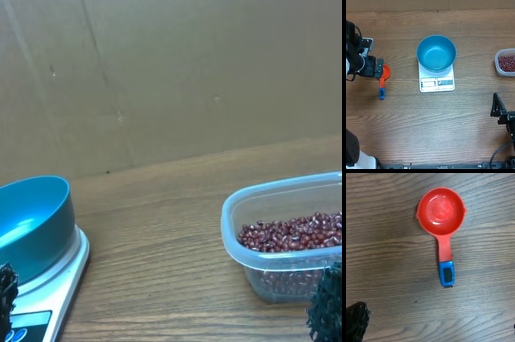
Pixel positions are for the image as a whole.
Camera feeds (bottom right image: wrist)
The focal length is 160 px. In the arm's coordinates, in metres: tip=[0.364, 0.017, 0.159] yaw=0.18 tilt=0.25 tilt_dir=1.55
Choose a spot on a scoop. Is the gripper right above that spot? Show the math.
Scoop: pixel (444, 247)
Where the gripper would land: (439, 257)
Gap right in the picture: about 0.007 m
Gap up in the picture: about 0.016 m
Picture right, in the arm's axes = (cos(yaw), sin(yaw)) = (cos(0.18), sin(0.18)) = (0.984, 0.179)
Picture up, in the arm's axes = (-sin(yaw), cos(yaw)) = (-0.179, 0.984)
Move = gap right * picture right + gap up * picture up = 0.007 * (0.984, 0.179) + 0.016 * (-0.179, 0.984) = (0.004, 0.017) m
Goal = tip + move = (0.364, 0.017) + (0.004, 0.017) = (0.368, 0.034) m
Length of the move = sqrt(0.004^2 + 0.017^2) = 0.017 m
Lined up (within 0.02 m)? 0.017 < 0.02, so yes
